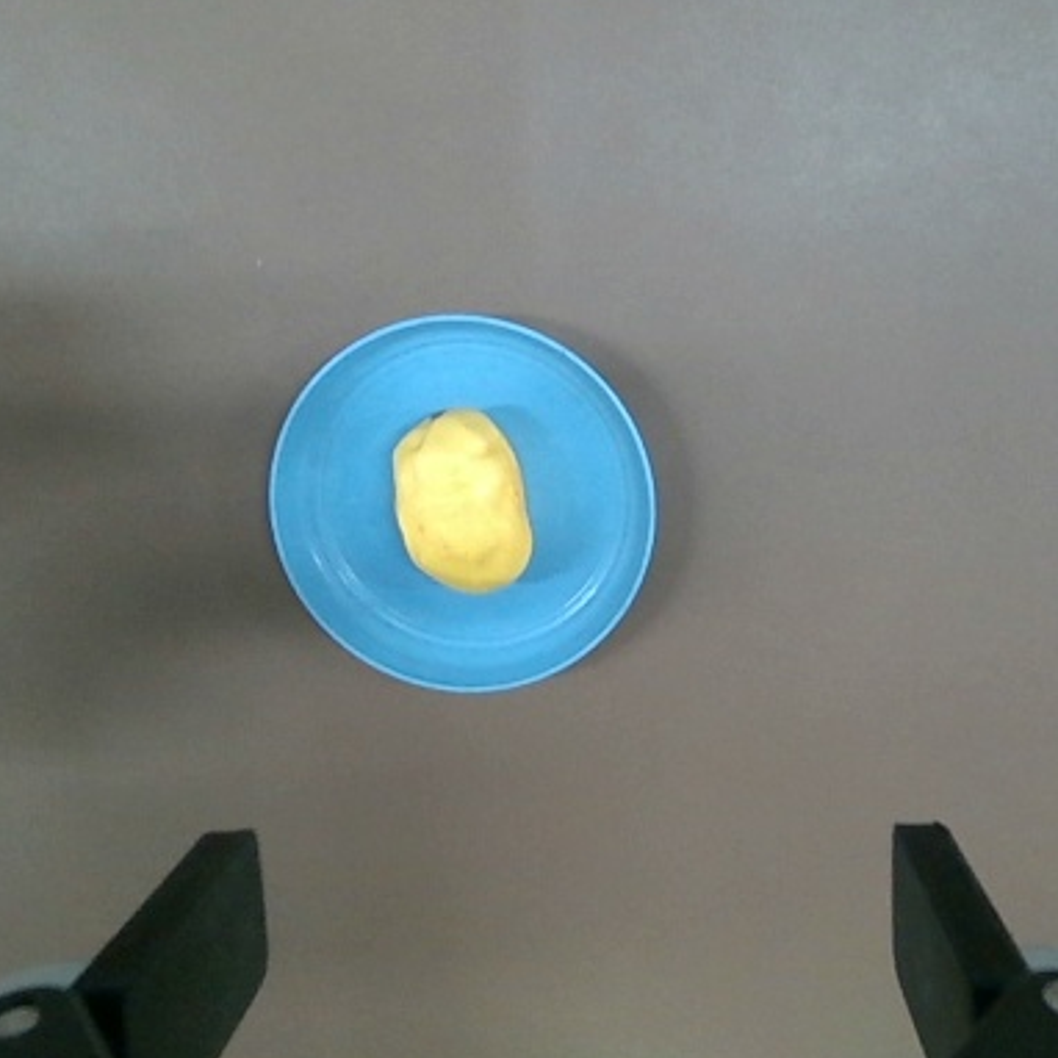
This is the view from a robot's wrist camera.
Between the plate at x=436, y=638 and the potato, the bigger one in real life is the plate.
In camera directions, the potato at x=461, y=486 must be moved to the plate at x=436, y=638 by 2.5 centimeters to the left, 8.3 centimeters down and 6.5 centimeters forward.
